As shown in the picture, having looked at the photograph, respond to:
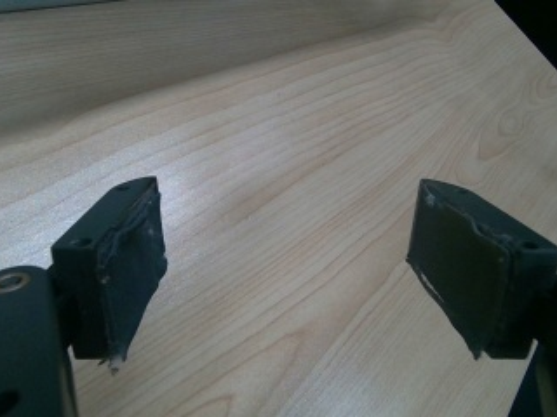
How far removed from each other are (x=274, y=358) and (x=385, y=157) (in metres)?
0.145

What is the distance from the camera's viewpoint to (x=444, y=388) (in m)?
0.180

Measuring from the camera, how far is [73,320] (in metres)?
0.072

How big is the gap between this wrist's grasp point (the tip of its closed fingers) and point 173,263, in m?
0.062

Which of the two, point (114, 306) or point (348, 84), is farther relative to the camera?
point (348, 84)

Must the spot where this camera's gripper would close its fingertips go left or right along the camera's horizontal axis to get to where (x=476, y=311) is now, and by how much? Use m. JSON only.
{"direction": "right", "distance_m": 0.042}

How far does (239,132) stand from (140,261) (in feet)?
0.377

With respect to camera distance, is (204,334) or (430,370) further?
(430,370)

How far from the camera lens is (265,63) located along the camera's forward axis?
0.225 meters

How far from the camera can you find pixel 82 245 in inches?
2.77

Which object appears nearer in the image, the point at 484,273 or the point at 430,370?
the point at 484,273

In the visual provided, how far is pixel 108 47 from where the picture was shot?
17.7cm

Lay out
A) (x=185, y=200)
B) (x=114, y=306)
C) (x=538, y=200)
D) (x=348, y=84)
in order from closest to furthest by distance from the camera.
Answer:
(x=114, y=306) → (x=185, y=200) → (x=348, y=84) → (x=538, y=200)

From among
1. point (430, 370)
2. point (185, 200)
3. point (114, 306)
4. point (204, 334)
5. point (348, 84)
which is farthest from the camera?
point (348, 84)

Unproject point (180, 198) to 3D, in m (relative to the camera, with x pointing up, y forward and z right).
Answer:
(0.004, 0.160, -0.042)

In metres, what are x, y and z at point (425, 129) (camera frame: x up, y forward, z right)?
(0.057, 0.273, 0.105)

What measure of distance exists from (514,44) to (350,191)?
37.3cm

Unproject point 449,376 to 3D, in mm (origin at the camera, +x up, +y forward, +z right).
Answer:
(-81, 185, 83)

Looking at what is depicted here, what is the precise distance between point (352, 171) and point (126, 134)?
0.122 meters

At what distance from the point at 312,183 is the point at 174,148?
7.2 cm

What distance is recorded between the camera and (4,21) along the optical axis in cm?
15.7

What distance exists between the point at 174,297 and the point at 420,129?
0.688ft

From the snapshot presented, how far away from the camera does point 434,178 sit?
25.2 cm

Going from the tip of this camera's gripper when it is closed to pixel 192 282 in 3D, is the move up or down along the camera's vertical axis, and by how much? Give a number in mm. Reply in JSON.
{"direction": "down", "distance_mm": 33}

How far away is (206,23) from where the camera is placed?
216 millimetres

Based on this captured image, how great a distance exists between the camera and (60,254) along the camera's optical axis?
6.9cm

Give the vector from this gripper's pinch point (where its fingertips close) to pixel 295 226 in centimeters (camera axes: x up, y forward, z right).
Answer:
(-1.3, 7.4, 0.7)
